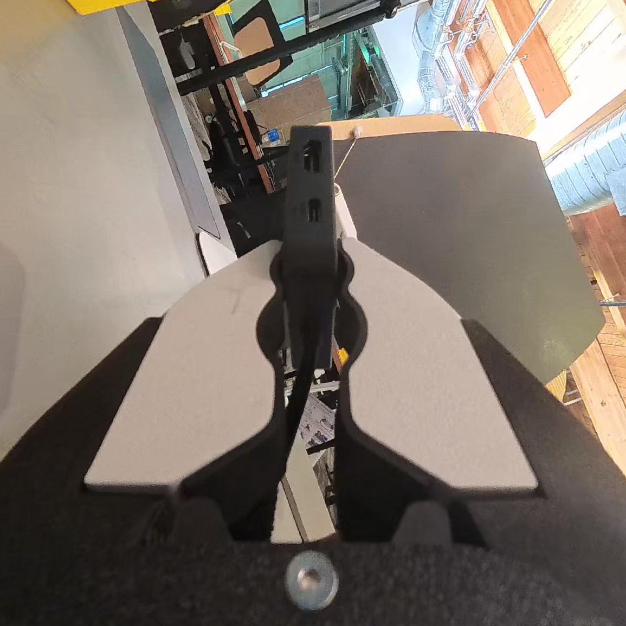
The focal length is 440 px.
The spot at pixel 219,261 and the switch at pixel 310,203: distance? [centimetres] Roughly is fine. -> Roughly 36 centimetres.
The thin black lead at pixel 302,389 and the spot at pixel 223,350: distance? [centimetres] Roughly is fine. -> Roughly 4 centimetres.
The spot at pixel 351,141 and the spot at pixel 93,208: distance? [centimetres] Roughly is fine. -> Roughly 25 centimetres.
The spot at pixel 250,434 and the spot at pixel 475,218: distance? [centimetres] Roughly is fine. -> Roughly 46 centimetres.
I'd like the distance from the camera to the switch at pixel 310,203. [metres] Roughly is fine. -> Roughly 0.11 metres from the viewpoint.
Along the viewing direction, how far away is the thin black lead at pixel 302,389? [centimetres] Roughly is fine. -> It's 12 centimetres away.
